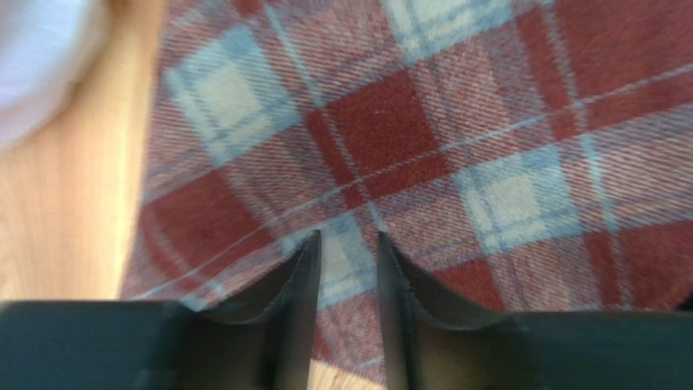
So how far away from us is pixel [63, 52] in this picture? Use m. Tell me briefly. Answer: Its depth is about 0.158 meters.
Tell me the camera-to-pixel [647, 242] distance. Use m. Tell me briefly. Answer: Somewhere near 0.145 meters.
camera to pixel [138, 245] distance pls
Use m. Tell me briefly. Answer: I'd say 0.160 meters.
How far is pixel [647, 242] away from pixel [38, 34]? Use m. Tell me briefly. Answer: 0.270 meters
